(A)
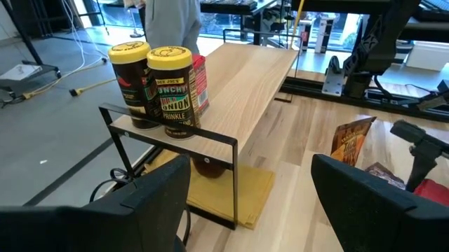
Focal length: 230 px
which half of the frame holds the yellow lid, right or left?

left

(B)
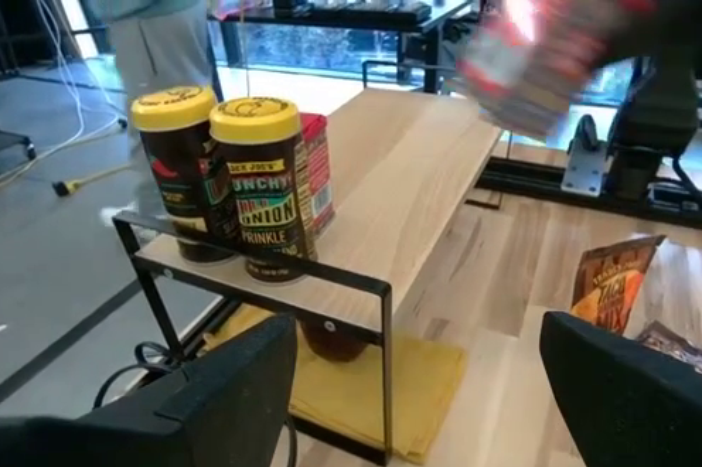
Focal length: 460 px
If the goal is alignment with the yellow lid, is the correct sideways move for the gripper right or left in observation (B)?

left

